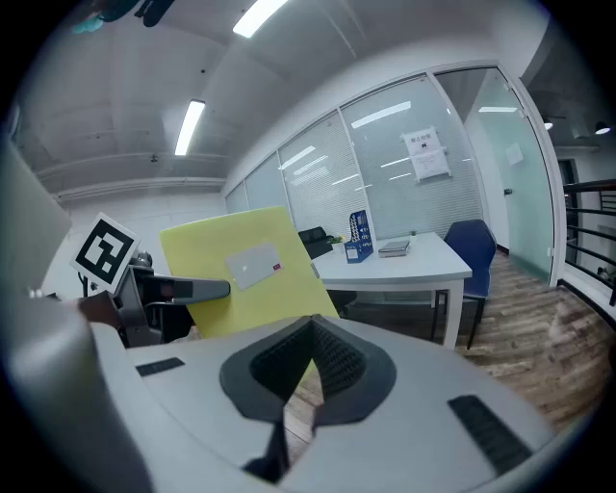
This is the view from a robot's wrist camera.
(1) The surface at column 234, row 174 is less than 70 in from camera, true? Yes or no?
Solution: no
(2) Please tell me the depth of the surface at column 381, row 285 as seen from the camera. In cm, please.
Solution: The surface at column 381, row 285 sits about 52.9 cm away.
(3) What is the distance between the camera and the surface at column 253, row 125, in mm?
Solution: Around 2178 mm.
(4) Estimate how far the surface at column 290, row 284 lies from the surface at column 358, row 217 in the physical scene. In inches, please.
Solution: The distance is about 32.7 in.
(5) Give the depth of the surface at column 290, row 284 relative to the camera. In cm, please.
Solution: Its depth is about 26.5 cm.
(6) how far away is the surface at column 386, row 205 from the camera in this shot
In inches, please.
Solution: I'd estimate 51.1 in.
